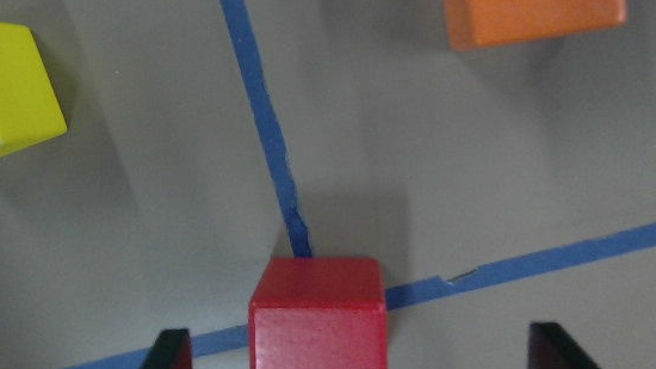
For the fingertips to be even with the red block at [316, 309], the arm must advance 3.7 cm.
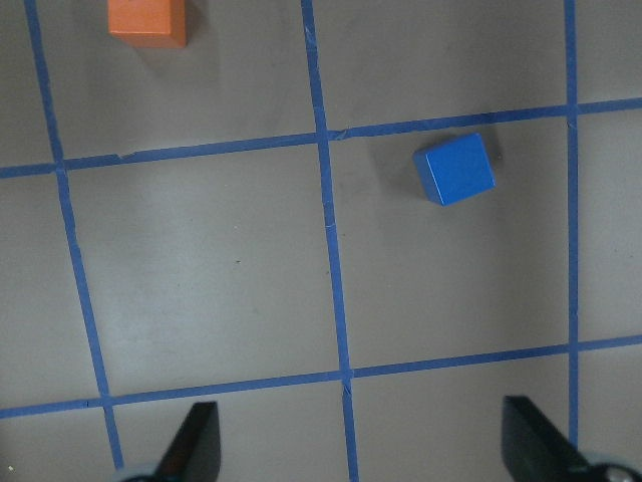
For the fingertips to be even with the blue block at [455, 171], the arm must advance 24.8 cm.
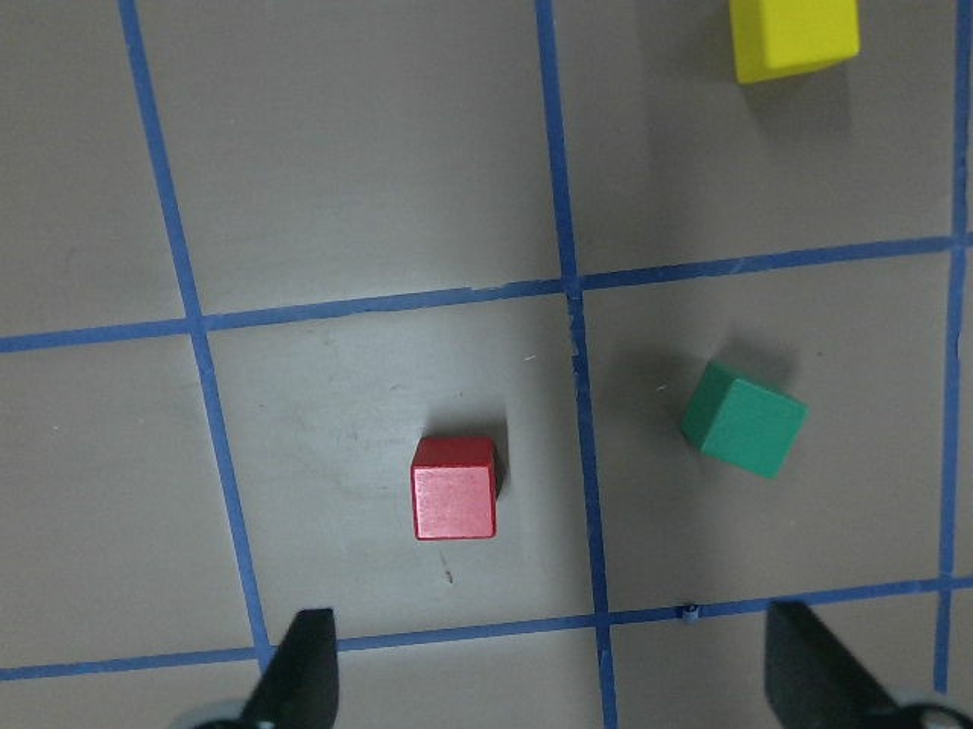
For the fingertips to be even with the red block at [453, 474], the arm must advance 25.1 cm.
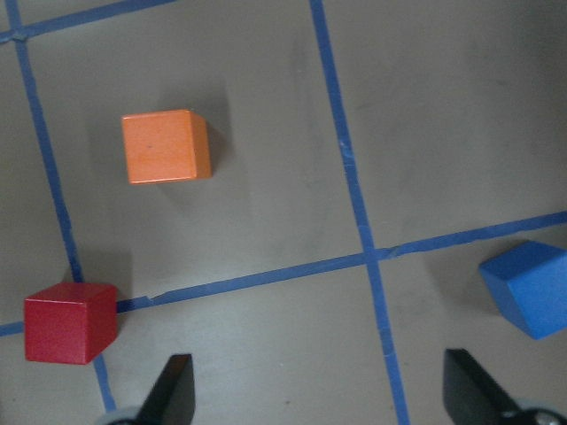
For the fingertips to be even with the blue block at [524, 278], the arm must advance 12.6 cm.
